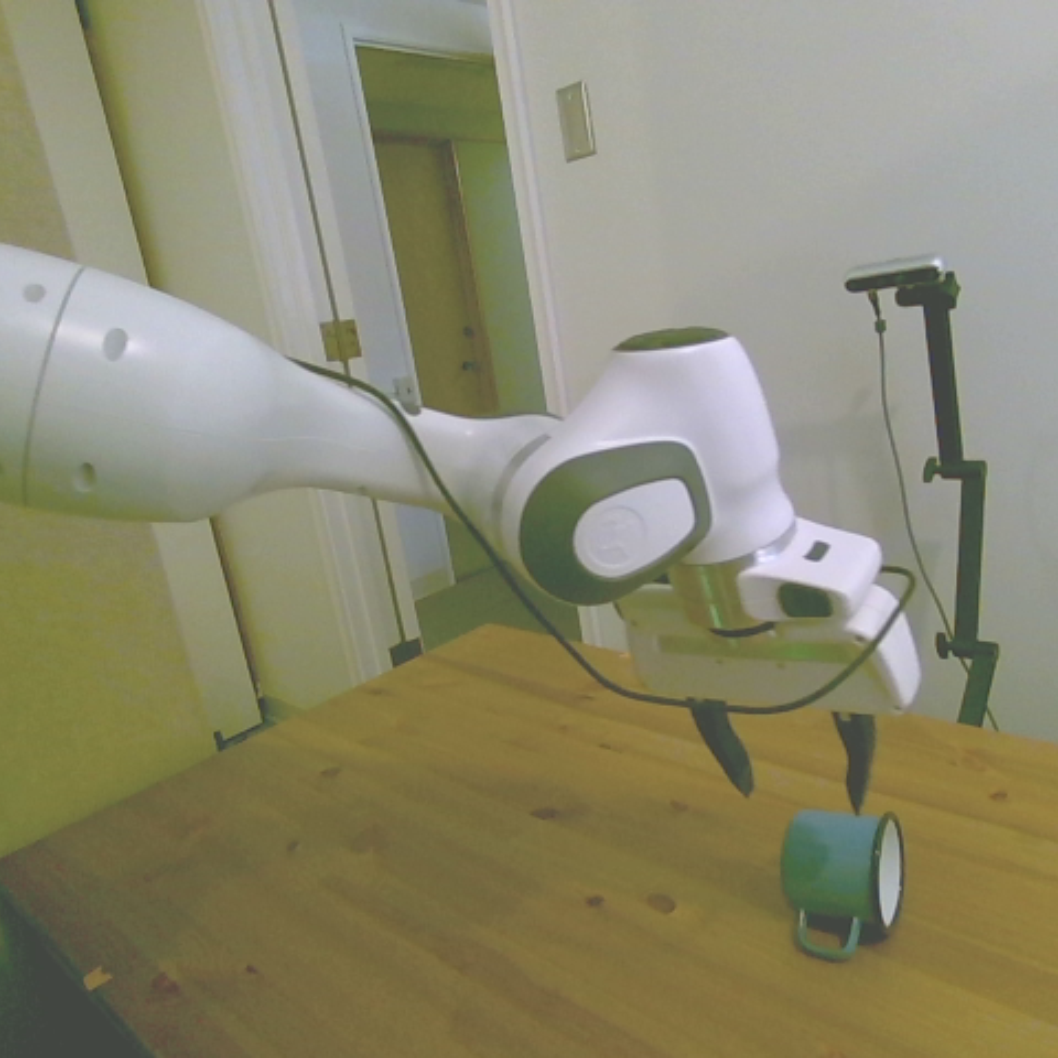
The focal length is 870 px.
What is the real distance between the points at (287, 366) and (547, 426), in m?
0.151
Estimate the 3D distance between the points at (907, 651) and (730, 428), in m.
0.176
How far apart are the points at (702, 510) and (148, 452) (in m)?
0.269
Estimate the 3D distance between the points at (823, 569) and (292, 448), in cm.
30.3
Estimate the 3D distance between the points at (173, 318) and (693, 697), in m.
0.413
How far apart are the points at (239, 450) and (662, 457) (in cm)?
20.7
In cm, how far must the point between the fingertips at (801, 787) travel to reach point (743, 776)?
4.2
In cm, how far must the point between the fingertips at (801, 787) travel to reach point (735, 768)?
4.9
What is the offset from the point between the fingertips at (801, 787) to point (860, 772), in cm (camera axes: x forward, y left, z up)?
-4.6, -3.0, 2.4
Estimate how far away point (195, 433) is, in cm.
36.4
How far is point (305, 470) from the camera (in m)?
0.481
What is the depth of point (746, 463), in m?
0.494
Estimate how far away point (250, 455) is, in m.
0.396
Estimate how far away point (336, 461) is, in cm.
49.8
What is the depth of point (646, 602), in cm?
59.6
